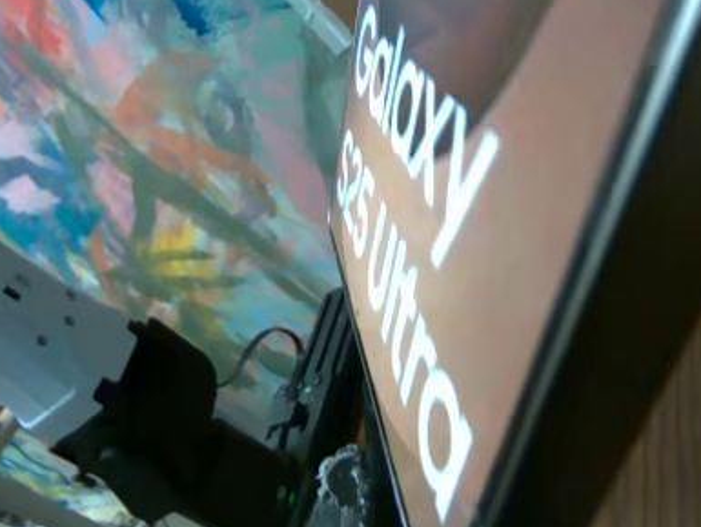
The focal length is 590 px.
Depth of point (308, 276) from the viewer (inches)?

45 in

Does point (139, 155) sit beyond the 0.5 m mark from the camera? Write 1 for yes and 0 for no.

1

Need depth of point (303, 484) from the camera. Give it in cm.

39 cm

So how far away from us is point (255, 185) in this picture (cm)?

101 cm

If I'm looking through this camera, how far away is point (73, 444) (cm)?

30 cm

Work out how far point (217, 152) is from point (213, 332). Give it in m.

0.54 m

